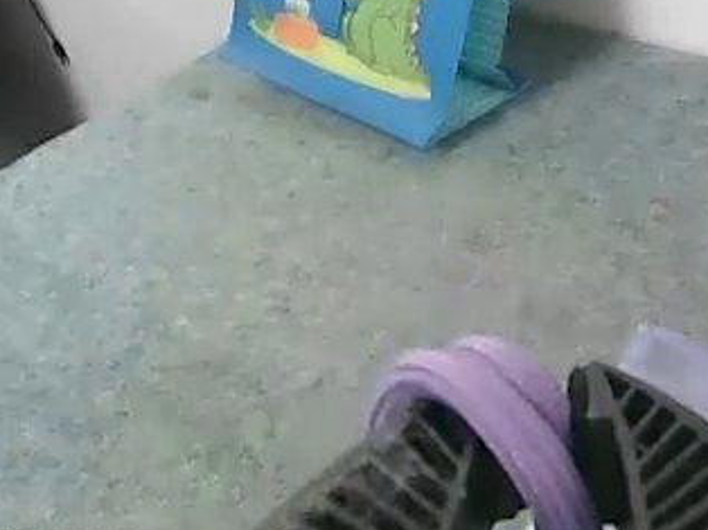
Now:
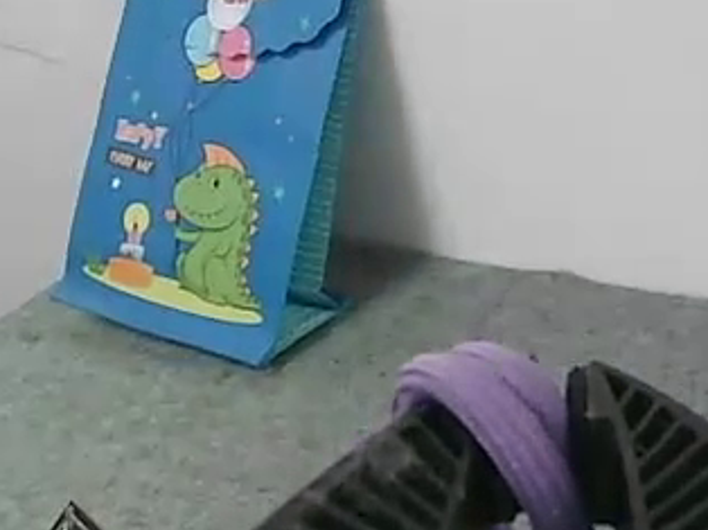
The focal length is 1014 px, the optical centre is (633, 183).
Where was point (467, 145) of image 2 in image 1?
out of view
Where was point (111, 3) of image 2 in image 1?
out of view
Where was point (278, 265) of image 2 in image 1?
[450, 32]
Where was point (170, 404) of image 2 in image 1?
[331, 180]
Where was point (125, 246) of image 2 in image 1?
[290, 1]
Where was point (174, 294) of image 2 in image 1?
[340, 59]
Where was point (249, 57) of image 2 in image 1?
out of view
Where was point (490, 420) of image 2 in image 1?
moved
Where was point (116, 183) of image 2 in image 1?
out of view
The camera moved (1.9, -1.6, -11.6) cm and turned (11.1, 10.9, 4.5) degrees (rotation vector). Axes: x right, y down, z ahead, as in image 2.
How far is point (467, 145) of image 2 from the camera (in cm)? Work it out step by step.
Same point in image 1: out of view, so can't triangulate
Depth ≈ 67.6 cm
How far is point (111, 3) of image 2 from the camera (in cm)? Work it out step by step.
Same point in image 1: out of view, so can't triangulate
Depth ≈ 75.4 cm
